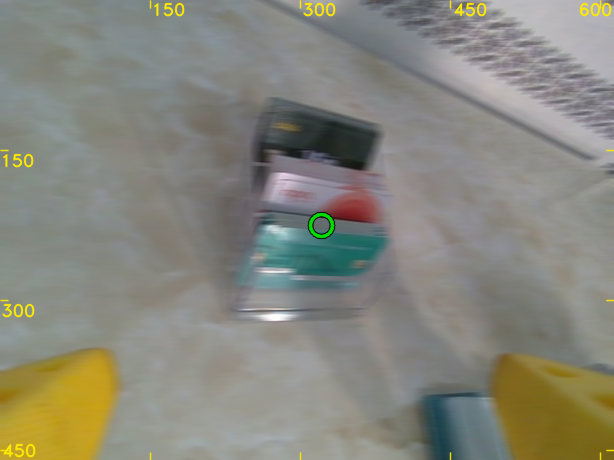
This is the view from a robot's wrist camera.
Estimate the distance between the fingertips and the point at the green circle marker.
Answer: My estimate: 147 millimetres.
